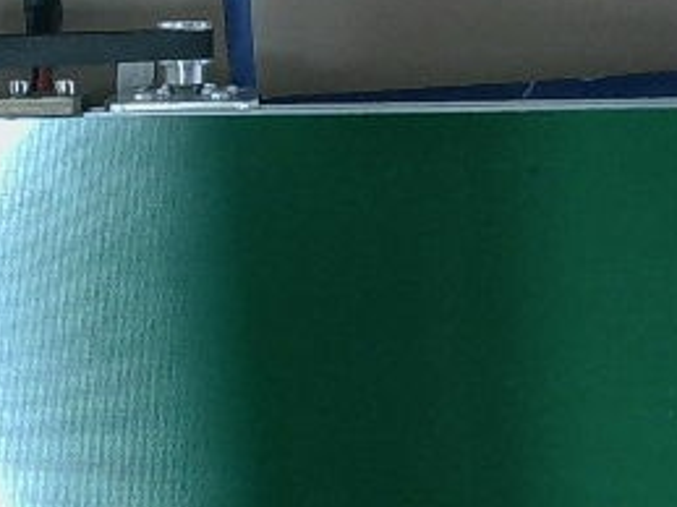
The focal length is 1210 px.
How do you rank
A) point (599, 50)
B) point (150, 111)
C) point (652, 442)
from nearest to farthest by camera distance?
point (150, 111) < point (652, 442) < point (599, 50)

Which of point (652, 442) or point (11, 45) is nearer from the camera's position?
point (11, 45)

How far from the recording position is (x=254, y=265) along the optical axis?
1.277ft

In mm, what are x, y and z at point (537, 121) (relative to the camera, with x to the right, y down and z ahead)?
(62, -42, 387)

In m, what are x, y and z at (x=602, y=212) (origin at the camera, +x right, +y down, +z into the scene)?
(0.083, -0.013, 0.395)

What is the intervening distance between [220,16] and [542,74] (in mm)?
121

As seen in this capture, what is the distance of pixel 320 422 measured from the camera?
0.40m

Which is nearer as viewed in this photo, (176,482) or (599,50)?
(176,482)

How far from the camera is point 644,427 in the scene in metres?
0.41

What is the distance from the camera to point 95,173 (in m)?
0.38

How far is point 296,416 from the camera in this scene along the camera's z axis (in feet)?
1.31

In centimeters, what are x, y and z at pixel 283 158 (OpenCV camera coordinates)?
(-1.7, -3.0, 38.3)

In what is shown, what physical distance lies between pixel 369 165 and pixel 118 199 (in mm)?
80

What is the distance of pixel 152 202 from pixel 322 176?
2.15 inches

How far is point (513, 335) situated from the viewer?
15.78 inches

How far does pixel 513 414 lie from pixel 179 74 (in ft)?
0.52

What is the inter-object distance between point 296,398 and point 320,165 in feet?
0.25

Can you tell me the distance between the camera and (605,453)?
1.349 ft

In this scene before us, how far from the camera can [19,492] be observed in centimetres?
39.8

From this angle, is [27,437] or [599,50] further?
[599,50]

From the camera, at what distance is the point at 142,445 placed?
0.40 metres

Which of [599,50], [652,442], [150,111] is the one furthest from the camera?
[599,50]

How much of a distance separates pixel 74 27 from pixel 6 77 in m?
0.06
